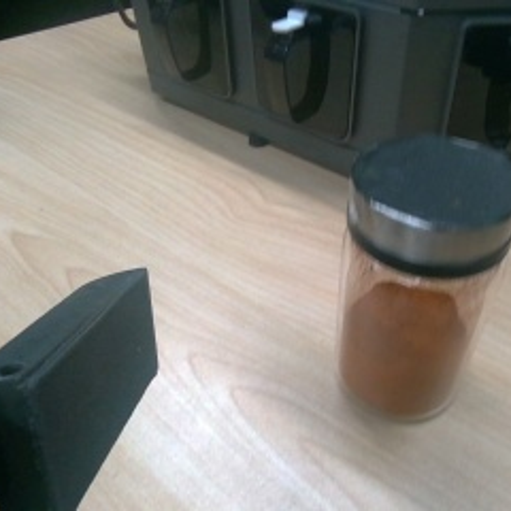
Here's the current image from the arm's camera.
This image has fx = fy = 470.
[request] What's the jar at (435, 186)'s width?
Options: 48 mm | 141 mm | 242 mm | 83 mm
[reply] 48 mm
[request] depth of the jar at (435, 186)
Options: 141 mm | 301 mm
[reply] 141 mm
[request] What's the physical length of the jar at (435, 186)?
Options: 112 mm | 55 mm | 225 mm
[reply] 112 mm
